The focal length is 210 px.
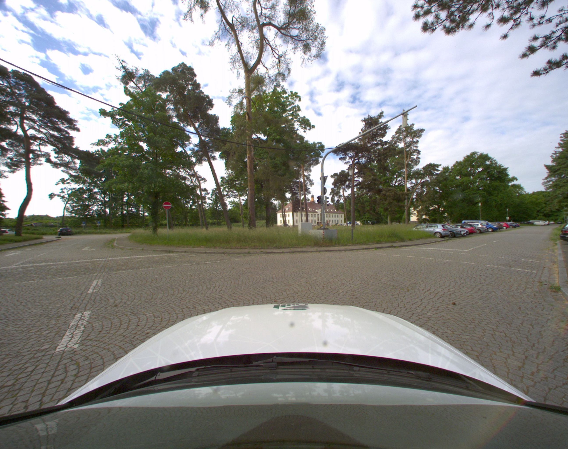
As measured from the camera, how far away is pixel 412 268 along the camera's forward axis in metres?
6.95

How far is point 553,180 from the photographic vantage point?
5934 cm

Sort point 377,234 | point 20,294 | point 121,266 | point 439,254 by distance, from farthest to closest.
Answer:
point 377,234
point 439,254
point 121,266
point 20,294

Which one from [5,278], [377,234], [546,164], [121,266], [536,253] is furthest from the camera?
[546,164]

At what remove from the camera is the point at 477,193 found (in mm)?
71625

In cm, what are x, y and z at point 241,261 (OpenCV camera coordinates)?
(-207, 166, 943)

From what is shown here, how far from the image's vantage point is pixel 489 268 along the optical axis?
7.06 meters

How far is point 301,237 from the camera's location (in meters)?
14.9

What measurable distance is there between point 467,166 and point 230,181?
3407 inches

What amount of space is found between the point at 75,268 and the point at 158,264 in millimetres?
2683

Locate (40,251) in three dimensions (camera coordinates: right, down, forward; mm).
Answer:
(-16694, 1870, 14333)

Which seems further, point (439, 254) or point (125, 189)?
point (125, 189)

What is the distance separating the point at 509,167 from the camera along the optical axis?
70587mm

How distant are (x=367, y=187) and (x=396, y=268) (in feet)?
80.2

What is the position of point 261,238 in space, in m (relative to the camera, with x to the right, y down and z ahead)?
(-1.75, 1.03, 14.35)

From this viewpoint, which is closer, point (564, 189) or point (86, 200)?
point (564, 189)

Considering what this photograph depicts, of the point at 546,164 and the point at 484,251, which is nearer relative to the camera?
the point at 484,251

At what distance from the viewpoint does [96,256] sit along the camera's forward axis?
37.5 ft

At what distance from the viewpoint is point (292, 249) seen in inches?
514

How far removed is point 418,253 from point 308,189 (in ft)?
189

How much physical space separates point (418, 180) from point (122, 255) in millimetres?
72646

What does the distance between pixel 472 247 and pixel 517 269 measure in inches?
271

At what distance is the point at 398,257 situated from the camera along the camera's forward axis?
942cm
